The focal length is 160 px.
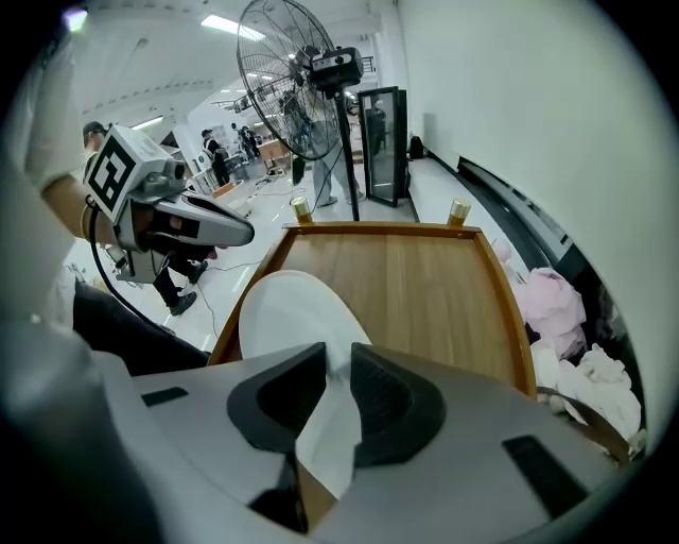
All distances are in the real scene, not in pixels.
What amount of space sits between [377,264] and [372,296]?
0.142 ft

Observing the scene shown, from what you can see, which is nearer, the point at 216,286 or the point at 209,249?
the point at 209,249

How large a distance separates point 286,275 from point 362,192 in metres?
1.79

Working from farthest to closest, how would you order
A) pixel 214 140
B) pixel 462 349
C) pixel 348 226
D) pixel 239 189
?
pixel 214 140 > pixel 239 189 > pixel 348 226 > pixel 462 349

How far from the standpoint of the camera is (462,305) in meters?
0.14

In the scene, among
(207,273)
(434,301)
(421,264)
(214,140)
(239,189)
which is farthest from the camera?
(214,140)

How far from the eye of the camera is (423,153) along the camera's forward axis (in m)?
1.36

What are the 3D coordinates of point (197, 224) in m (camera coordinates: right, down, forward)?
(-0.137, -0.043, 0.121)

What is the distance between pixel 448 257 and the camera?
17.3 cm

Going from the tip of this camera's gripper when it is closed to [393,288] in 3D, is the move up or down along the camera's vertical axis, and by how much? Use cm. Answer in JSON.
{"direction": "up", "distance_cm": 3.3}

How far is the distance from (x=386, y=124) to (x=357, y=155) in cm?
175.3

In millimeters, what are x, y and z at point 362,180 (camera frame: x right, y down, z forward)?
(278, -1134, 1869)

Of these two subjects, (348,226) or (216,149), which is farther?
(216,149)

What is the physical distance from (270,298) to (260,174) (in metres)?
3.95

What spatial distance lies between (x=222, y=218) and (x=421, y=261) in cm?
22.6

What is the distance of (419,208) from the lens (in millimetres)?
1078

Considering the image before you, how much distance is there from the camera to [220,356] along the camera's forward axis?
13.3 centimetres

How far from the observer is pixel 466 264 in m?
0.16

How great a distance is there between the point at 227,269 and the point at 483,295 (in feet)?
5.55

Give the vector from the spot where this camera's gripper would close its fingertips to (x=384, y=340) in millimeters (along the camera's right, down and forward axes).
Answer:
(46, 10, 25)

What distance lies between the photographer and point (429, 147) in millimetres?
1183

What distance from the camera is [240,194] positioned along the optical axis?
170.6 cm

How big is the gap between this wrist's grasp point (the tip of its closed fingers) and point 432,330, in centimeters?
9.3

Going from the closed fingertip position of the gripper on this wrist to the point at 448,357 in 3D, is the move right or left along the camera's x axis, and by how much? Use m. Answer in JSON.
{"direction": "right", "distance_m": 0.099}

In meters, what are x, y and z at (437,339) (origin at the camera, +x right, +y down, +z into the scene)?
(0.086, 0.062, 0.123)

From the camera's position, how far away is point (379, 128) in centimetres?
107.1
